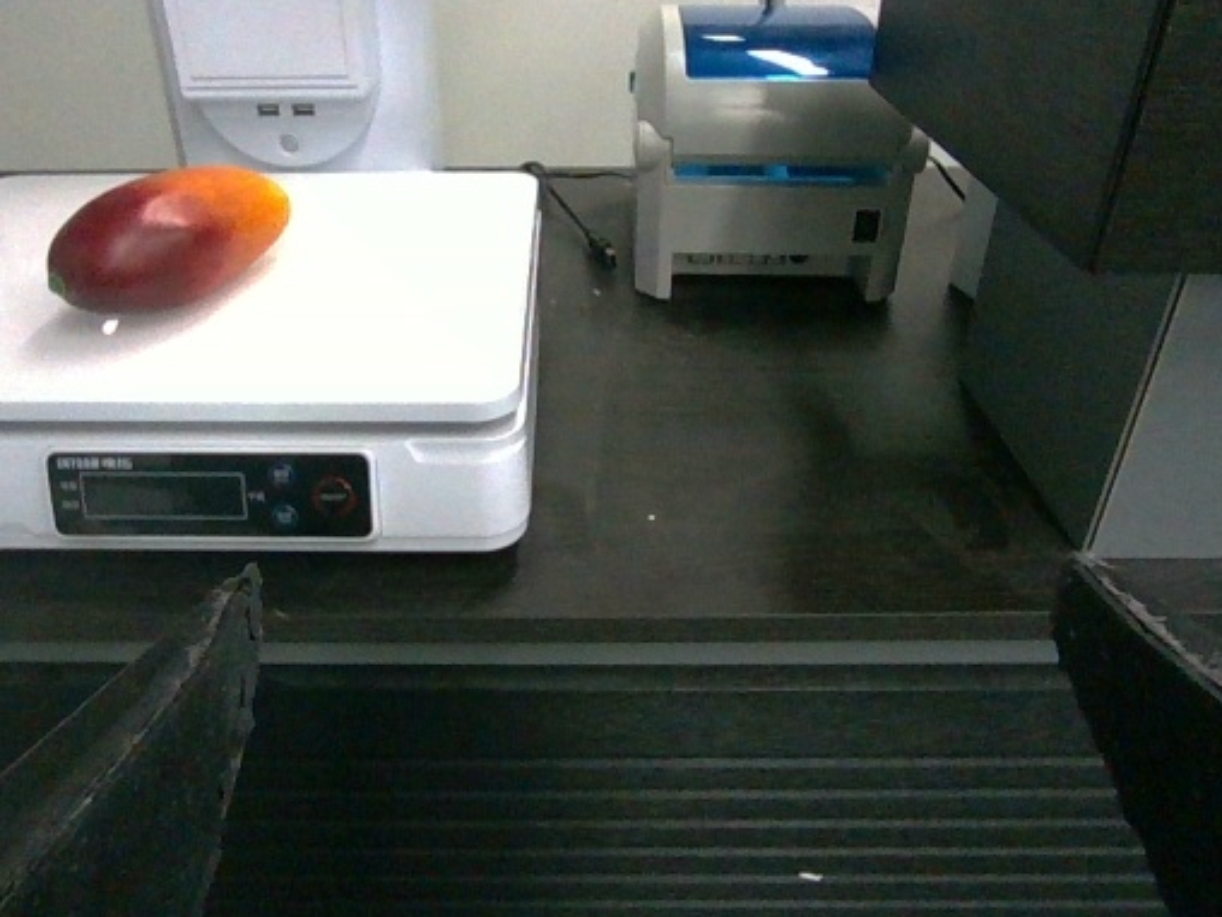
Q1. narrower than 9.5 cm, the mango?
[a] No
[b] Yes
A1. b

Q2. What's the z-distance of the mango from the camera?
[a] 62 cm
[b] 42 cm
[c] 28 cm
A2. b

Q3. wondering how long the mango is
[a] 11 cm
[b] 3 cm
[c] 20 cm
[d] 6 cm
A3. a

Q4. What's the distance to the dark cabinet from the camera position?
[a] 32 cm
[b] 16 cm
[c] 22 cm
[d] 46 cm
A4. a

